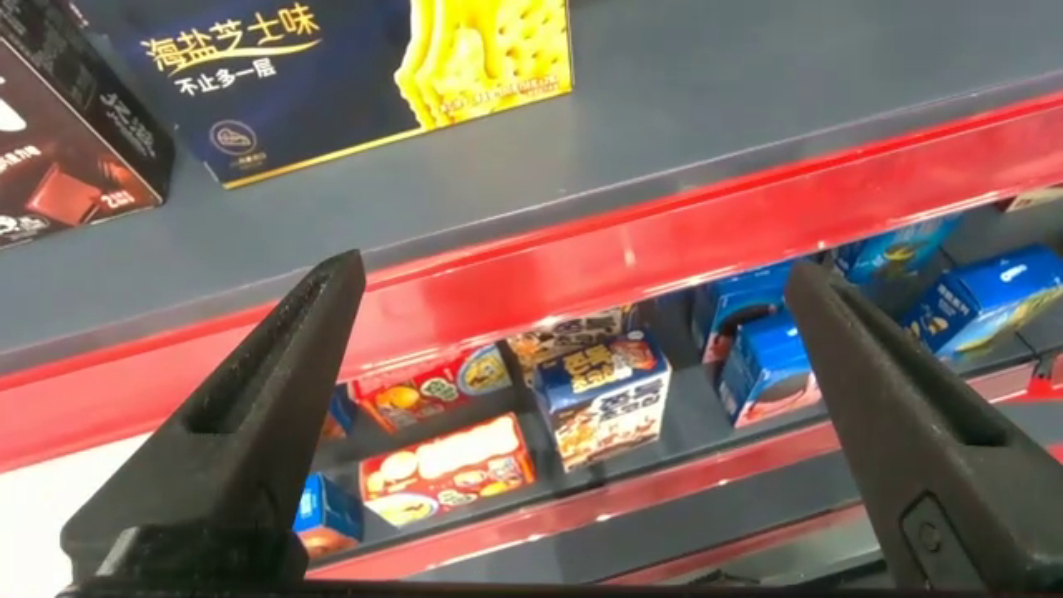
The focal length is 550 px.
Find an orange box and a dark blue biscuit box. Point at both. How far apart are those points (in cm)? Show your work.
Orange box: at (470, 464), depth ~ 48.7 cm
Dark blue biscuit box: at (987, 296), depth ~ 46.2 cm
Difference in the image plane ~ 47.1 cm
Depth difference = 48.7 - 46.2 = 2.5 cm
Straight-line distance = sqrt(difference in the image plane**2 + depth difference**2) = sqrt(47.1**2 + 2.5**2) = 47.2 cm
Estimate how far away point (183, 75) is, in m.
0.186
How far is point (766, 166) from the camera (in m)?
0.208
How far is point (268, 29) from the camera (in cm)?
18.0
